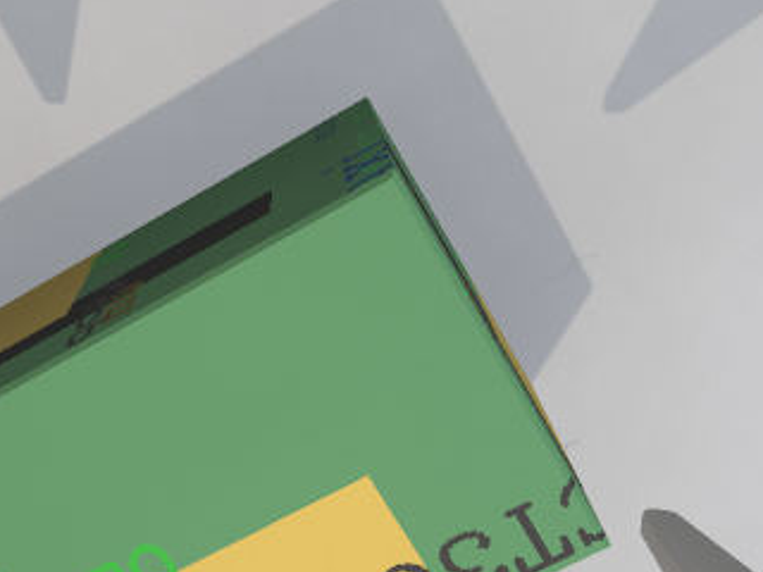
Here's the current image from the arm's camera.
- Sighting down the gripper, is the spot at pixel column 220, row 206 within 1 cm of that line? Answer yes or no.
- no
- What's the range from the camera to the box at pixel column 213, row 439? I need it in cm.
- about 13.3 cm
- Distance from the jaw tips to the spot at pixel column 220, row 206 along the approach axis? I need it in cm.
- about 5.6 cm
- Determine the left-right offset of the box from the fingertips. I need it in cm.
- left 0.7 cm
